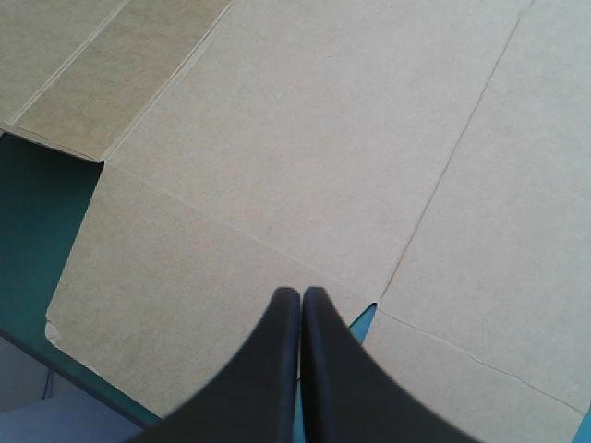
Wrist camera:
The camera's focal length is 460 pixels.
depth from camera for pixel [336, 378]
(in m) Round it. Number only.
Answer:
0.08
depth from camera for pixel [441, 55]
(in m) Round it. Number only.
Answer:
0.30
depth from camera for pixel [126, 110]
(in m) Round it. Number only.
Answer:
0.31
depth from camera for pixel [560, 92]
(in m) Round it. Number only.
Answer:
0.27
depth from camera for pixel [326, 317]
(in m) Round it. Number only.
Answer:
0.10
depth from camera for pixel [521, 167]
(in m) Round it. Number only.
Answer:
0.26
